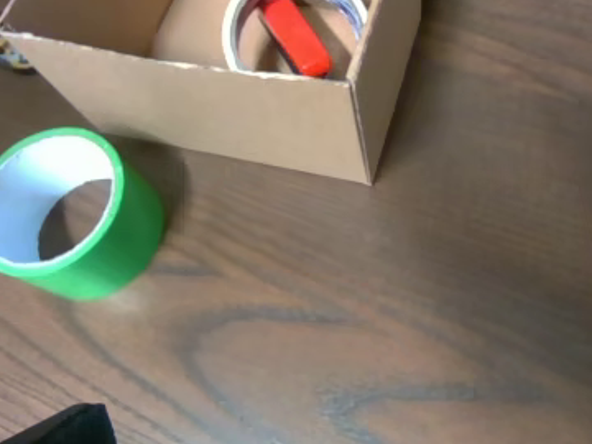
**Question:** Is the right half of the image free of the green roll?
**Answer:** Yes

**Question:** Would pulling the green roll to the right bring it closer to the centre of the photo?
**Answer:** Yes

